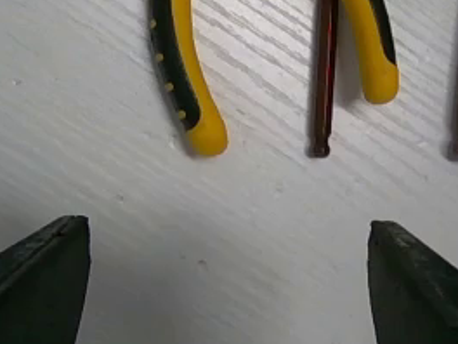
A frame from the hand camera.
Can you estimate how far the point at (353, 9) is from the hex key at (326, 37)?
Just about 1.5 centimetres.
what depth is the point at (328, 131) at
22.2 centimetres or so.
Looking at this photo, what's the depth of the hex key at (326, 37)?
Somewhere near 21.9 centimetres.
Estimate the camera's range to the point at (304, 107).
Looks like 22.5 centimetres.
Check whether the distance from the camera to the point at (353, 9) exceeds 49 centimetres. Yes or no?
no
